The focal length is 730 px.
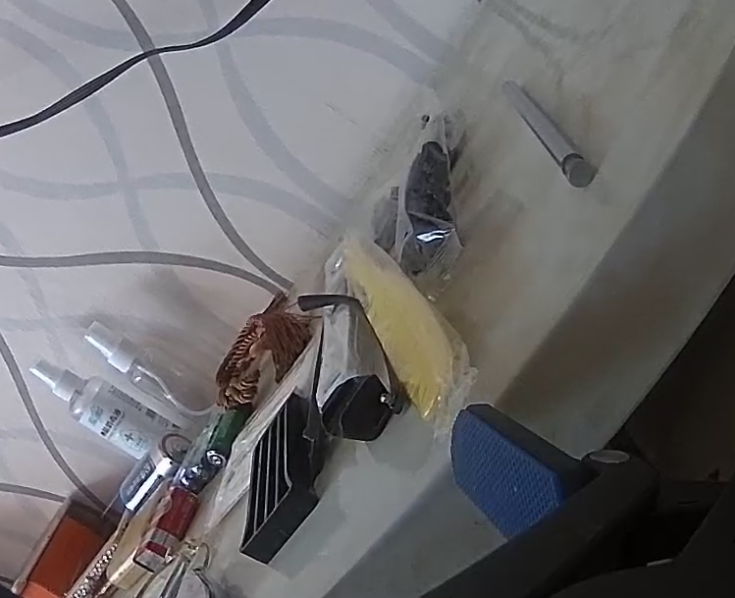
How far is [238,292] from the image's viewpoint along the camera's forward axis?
531 millimetres

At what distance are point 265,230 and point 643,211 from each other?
0.39 meters

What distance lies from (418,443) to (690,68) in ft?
0.38

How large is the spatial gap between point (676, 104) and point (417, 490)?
108 mm

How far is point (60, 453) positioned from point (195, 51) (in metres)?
0.35

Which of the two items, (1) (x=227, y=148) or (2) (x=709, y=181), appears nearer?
(2) (x=709, y=181)

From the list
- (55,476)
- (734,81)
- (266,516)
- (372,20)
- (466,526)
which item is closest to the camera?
(734,81)

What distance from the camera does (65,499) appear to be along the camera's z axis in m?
0.58

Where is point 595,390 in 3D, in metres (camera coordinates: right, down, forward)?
(0.053, 0.021, 0.162)

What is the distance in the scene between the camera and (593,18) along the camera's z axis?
0.817 feet

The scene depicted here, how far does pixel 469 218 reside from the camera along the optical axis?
25.4 centimetres

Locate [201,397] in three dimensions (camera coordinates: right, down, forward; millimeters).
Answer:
(-125, 76, 549)

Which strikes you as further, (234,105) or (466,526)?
(234,105)

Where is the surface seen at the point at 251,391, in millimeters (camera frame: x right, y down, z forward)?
(-66, 53, 417)

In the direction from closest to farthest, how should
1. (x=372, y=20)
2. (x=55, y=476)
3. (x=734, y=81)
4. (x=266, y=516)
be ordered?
(x=734, y=81) → (x=266, y=516) → (x=372, y=20) → (x=55, y=476)

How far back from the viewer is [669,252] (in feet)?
0.51

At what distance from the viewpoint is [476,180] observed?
26.9 cm

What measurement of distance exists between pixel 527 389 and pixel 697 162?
0.06 metres

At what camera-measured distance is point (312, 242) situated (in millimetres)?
519

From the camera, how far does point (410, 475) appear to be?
0.18 m

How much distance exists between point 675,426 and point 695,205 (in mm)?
186

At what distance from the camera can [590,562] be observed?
78 millimetres

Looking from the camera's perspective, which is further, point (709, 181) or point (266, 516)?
point (266, 516)
